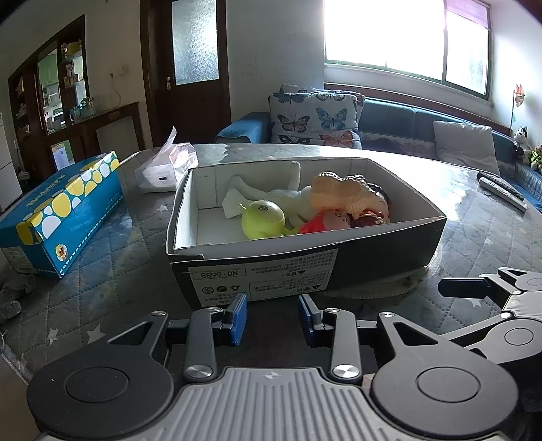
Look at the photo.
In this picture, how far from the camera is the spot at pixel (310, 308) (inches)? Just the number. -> 4.7
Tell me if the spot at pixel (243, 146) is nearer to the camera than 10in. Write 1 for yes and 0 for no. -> 0
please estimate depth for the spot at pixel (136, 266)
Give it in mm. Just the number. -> 275
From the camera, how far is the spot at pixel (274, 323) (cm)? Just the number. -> 21.6
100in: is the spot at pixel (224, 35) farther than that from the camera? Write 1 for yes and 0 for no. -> 0
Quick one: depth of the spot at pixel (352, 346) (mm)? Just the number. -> 75
